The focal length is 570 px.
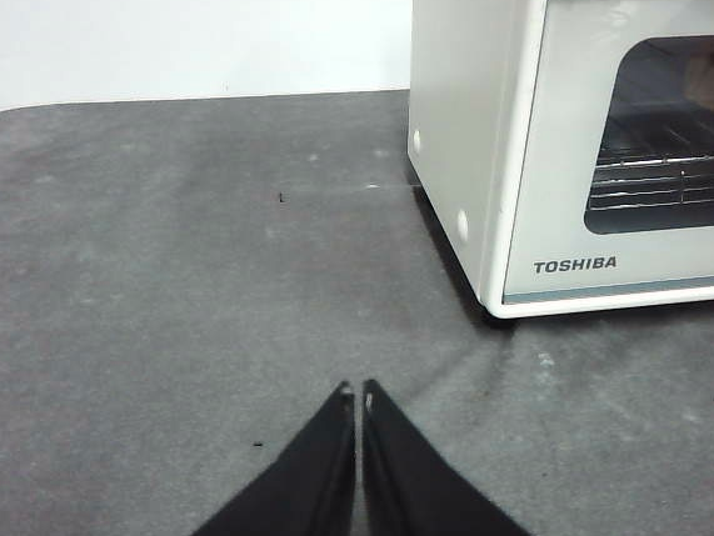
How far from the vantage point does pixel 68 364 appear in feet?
0.993

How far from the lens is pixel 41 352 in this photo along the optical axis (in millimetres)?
311

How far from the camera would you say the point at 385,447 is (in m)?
0.089

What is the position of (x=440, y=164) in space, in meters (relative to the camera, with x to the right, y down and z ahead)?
(0.052, -0.065, 0.353)

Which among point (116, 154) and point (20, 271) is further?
point (116, 154)

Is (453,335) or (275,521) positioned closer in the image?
(275,521)

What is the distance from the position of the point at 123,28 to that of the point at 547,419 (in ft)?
1.990

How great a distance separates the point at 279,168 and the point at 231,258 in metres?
0.150

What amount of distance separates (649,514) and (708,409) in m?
0.074

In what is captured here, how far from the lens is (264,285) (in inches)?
14.15

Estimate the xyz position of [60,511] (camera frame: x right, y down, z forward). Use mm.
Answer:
(-119, 98, 231)

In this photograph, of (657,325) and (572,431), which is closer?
(572,431)

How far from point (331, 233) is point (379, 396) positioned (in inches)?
12.25

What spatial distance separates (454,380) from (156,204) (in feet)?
0.949

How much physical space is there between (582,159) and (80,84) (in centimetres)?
61.5

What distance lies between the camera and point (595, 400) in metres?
0.276

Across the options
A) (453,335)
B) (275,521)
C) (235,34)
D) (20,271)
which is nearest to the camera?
(275,521)

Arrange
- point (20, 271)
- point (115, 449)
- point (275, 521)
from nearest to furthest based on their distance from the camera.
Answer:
point (275, 521) → point (115, 449) → point (20, 271)

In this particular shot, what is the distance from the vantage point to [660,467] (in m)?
0.243

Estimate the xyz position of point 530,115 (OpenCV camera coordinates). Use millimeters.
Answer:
(70, -62, 229)

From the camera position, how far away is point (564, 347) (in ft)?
1.004

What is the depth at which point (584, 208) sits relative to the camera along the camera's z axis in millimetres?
259

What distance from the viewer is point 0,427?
0.269 m
